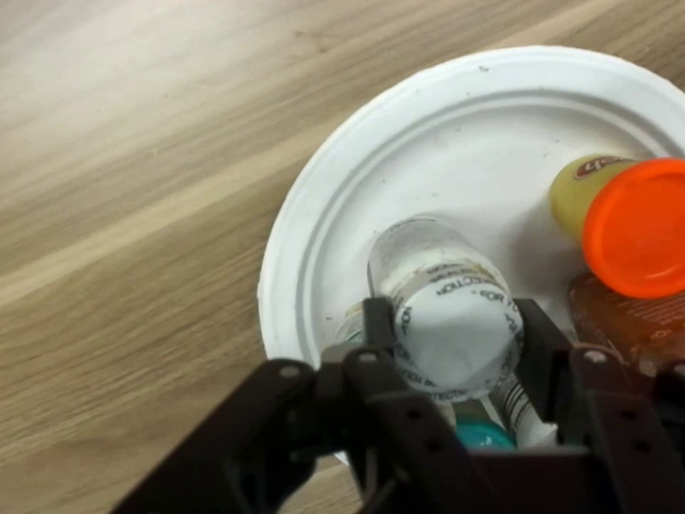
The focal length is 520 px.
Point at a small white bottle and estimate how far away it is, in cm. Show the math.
Position in the image: (459, 333)
Endpoints: (394, 324), (506, 286)
Size in pixels = √((506 − 394)² + (324 − 286)²) = 118 px
True size ≈ 3.4 cm
Distance from the camera = focal length × true size / size in pixels = 520 × 3.4 / 118 = 15.0 cm
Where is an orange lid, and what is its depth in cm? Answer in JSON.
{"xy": [658, 220], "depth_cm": 18.4}
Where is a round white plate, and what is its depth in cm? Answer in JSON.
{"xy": [453, 150], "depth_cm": 22.4}
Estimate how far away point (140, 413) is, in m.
0.27
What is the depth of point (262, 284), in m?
0.22
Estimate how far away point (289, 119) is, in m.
0.22
